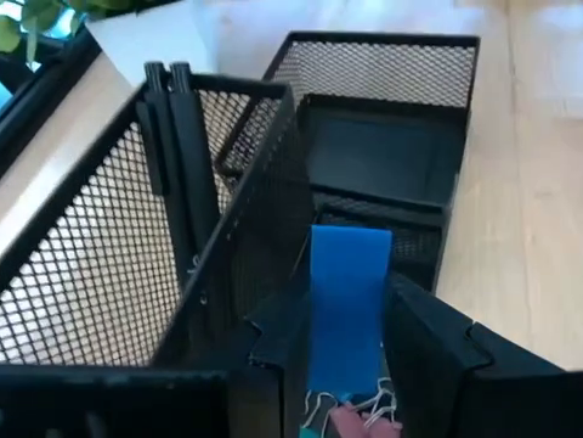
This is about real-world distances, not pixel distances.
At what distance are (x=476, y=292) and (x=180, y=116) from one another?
0.472 feet

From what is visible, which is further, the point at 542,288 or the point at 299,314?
the point at 542,288

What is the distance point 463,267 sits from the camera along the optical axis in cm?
18.1

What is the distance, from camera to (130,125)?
128 millimetres

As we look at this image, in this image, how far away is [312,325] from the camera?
9.4 cm

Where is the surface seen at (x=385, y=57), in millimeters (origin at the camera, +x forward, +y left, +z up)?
(208, -50, 86)

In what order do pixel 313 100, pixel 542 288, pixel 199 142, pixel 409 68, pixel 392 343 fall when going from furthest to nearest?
pixel 313 100 → pixel 409 68 → pixel 542 288 → pixel 199 142 → pixel 392 343

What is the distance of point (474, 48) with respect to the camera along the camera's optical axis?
0.610ft

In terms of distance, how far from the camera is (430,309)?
7.8 cm

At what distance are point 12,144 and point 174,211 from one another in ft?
0.753

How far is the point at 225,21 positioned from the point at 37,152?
0.187 meters

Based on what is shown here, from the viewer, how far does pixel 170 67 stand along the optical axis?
0.120 metres

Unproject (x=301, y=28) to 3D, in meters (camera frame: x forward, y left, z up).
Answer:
(0.319, -0.009, 0.154)

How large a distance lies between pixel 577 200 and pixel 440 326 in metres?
0.164

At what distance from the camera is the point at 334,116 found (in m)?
0.244

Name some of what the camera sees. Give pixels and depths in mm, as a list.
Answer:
- small blue eraser [351, 274]: 92 mm

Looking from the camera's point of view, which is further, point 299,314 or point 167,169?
point 167,169

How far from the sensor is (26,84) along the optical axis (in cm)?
31.0
